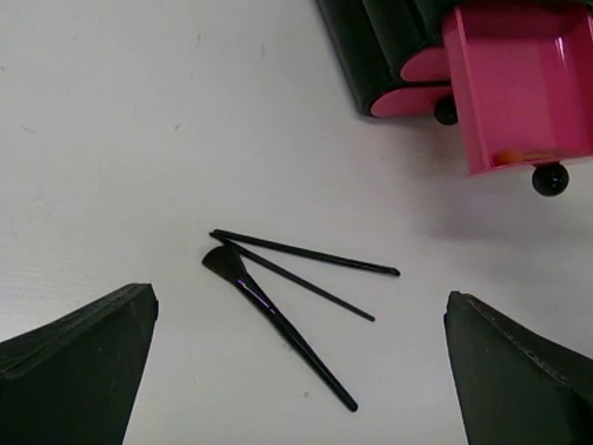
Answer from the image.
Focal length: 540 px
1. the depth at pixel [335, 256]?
48.2 cm
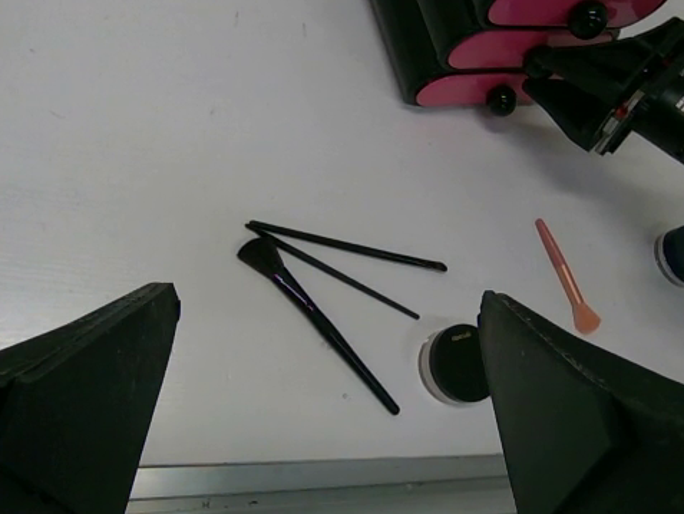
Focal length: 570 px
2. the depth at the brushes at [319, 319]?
43.2 cm
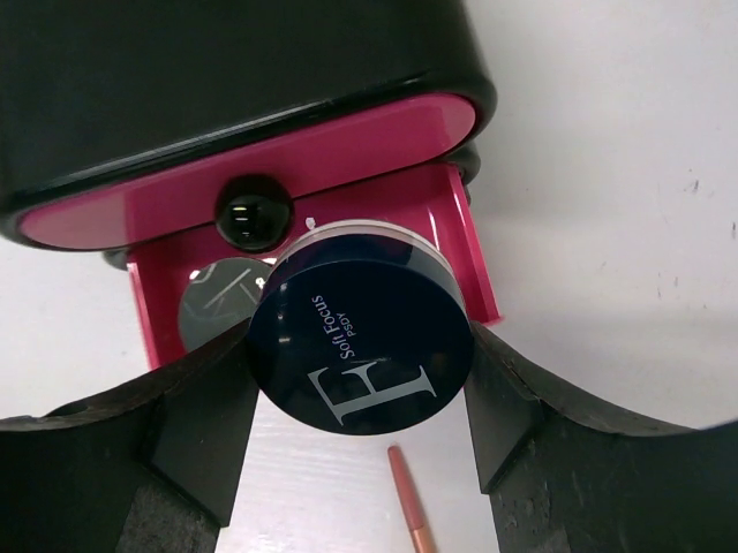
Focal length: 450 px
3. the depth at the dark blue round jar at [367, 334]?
12.1 cm
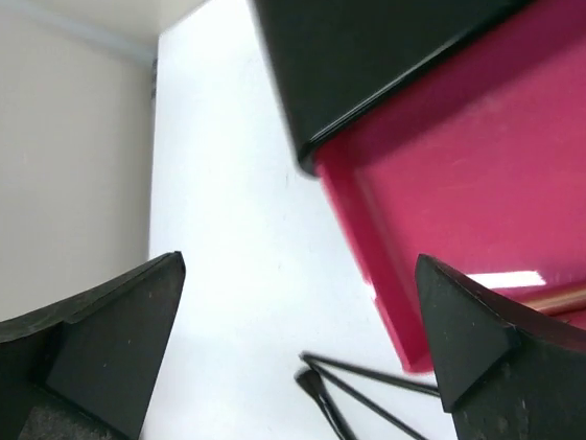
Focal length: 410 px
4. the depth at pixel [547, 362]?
6.4 cm
